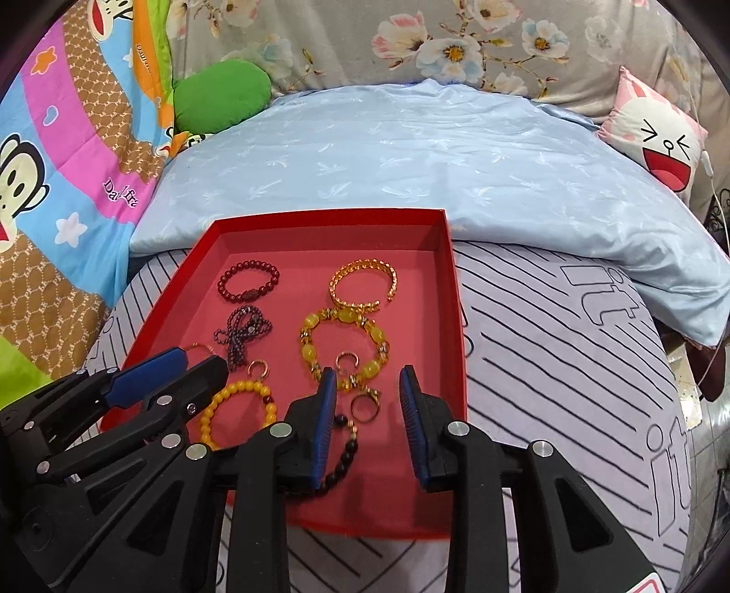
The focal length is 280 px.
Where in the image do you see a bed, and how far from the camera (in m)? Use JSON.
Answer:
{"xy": [570, 365], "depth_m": 0.176}

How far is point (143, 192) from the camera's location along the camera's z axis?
14.65 inches

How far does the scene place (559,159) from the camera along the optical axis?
362mm

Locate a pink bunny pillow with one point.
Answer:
[657,141]

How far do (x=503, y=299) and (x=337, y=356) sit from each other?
0.15m

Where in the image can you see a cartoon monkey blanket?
(54, 173)

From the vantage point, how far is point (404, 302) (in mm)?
231

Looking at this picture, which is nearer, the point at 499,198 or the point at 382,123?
the point at 499,198

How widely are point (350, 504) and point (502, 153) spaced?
0.48m

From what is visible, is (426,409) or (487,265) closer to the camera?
(426,409)

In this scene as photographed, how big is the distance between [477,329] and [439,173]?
207mm

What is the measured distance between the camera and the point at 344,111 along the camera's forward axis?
560 millimetres

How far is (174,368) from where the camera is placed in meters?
0.13

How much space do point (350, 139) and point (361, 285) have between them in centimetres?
30.8

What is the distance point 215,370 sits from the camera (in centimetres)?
12.3

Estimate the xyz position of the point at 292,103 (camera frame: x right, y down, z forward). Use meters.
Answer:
(-0.227, -0.623, 0.681)

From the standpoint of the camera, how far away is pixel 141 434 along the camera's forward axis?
6.2cm

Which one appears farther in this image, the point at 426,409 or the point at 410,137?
the point at 410,137

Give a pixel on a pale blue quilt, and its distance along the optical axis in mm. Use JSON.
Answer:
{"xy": [410, 173], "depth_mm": 314}

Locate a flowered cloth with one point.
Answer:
(456, 41)

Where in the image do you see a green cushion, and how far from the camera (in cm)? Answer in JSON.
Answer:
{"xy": [219, 95], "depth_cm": 59.1}

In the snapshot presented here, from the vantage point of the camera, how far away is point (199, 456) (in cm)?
5.9

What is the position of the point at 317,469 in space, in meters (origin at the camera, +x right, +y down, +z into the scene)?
(-0.013, 0.043, 0.066)
